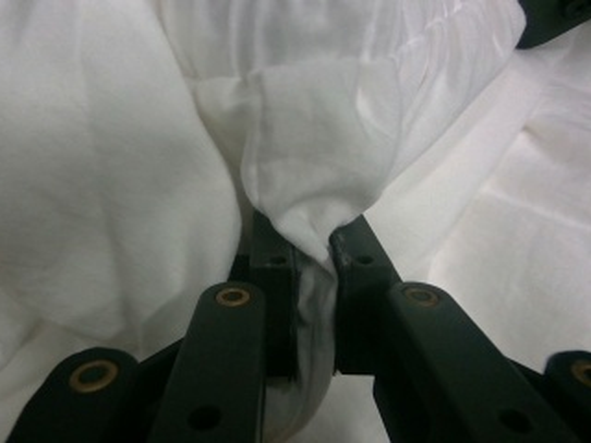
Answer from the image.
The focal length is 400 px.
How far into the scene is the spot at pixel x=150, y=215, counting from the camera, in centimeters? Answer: That's 9.2 centimeters.
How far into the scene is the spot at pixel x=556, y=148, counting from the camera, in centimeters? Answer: That's 17.4 centimeters.
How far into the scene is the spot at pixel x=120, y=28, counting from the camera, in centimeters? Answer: That's 9.8 centimeters.
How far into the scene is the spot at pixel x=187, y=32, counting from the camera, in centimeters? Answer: That's 10.2 centimeters.
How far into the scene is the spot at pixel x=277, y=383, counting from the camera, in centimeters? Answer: That's 8.4 centimeters.
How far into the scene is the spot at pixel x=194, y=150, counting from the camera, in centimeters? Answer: That's 9.8 centimeters.
